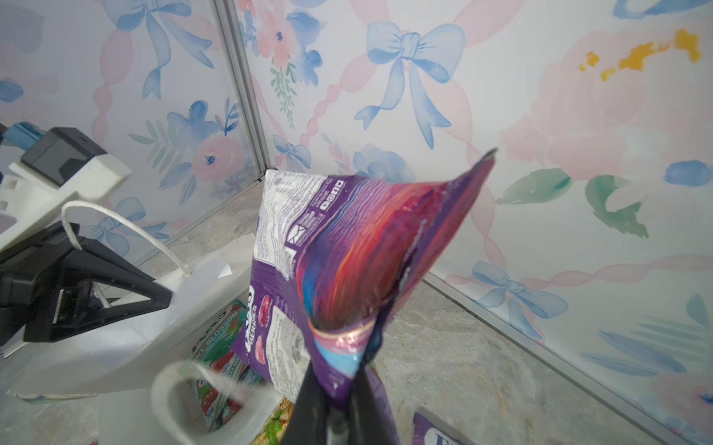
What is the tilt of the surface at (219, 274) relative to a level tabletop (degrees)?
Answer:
approx. 53°
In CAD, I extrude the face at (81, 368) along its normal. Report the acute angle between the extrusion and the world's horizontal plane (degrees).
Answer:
approx. 30°
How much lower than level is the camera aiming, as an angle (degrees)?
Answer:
approx. 50°
